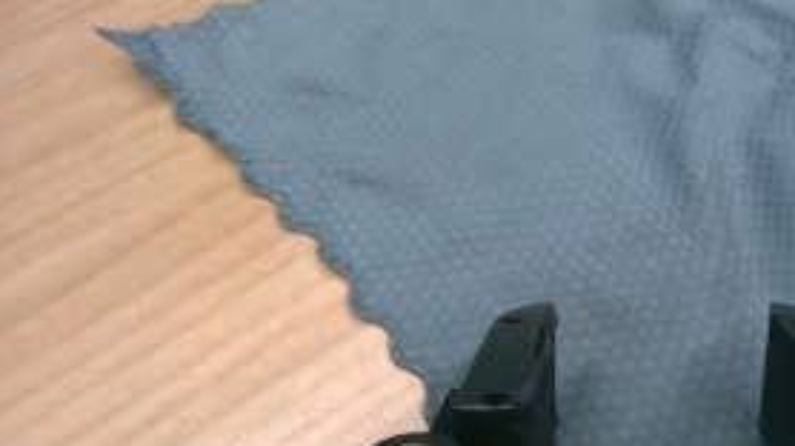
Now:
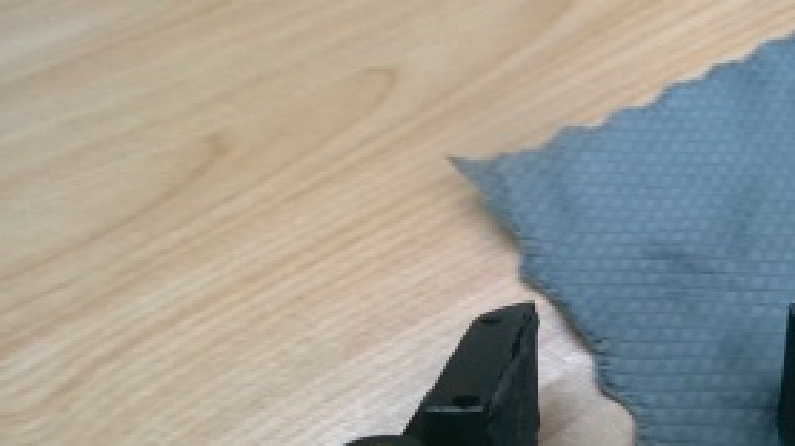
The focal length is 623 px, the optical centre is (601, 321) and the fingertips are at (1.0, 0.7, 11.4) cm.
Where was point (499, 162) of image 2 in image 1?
[151, 33]
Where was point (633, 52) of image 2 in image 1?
out of view
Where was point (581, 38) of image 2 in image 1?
out of view
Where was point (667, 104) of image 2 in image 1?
out of view
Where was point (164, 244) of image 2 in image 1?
out of view
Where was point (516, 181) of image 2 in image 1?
[169, 48]
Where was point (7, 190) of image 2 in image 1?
out of view
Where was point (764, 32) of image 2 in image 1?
out of view
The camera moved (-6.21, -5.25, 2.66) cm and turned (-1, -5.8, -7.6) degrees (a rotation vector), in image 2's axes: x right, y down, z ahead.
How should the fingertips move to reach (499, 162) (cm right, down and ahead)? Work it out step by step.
Match in image 1: (151, 33)
Lens distortion: small
Without the rotation = (151, 33) rotated by (1, 5.8, 7.6) degrees = (277, -12)
Disparity in x = 277 - 499 = -222 px
Pixels from centre = 277 - 601 = -324 px
Depth = (focal length * move right - pixels from centre * move ahead) / disparity = (623 * (-6.21) - (-324) * 2.66) / (-222) = (-3868.83 - (-861.84)) / (-222) = -3006.99 / (-222) = 13.5 cm
Right of the camera = (x - centre x) * depth / focal length = (499 - 601) * 13.5 / 623 = -2.2 cm
Down from the camera = (y - centre y) * depth / focal length = (162 - 321) * 13.5 / 623 = -3.4 cm
From the fingertips = (right, down, depth) - fingertips = (-2.2, -3.4, 13.5) - (1.0, 0.7, 11.4) = (-3.2, -4.1, 2.1) cm
Would closing now pinch that exact spot? no
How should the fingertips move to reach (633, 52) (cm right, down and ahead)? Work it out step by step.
Match in image 1: out of view, so can't triangulate
Depth by eye ~ 15.1 cm
Right of the camera = (x - centre x) * depth / focal length = (633 - 601) * 15.1 / 623 = 0.8 cm
Down from the camera = (y - centre y) * depth / focal length = (52 - 321) * 15.1 / 623 = -6.5 cm
From the fingertips = (right, down, depth) - fingertips = (0.8, -6.5, 15.1) - (1.0, 0.7, 11.4) = (-0.2, -7.2, 3.7) cm
Would closing now pinch that exact spot? no
